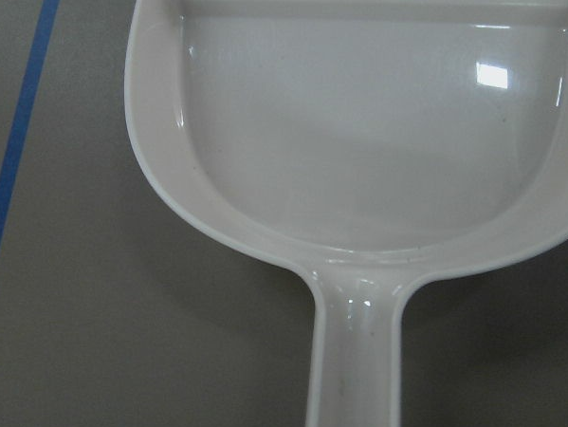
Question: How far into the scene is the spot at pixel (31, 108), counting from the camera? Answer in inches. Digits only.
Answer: 10.0

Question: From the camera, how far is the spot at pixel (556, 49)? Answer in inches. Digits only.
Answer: 8.8

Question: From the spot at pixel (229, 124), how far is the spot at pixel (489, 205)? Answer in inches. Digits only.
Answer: 5.5

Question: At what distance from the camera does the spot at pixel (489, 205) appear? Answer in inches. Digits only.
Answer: 8.5

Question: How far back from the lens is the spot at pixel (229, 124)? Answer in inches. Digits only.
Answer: 9.3

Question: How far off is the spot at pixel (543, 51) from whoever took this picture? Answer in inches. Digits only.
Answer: 8.8

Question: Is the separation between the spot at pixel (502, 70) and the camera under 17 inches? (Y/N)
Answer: Y

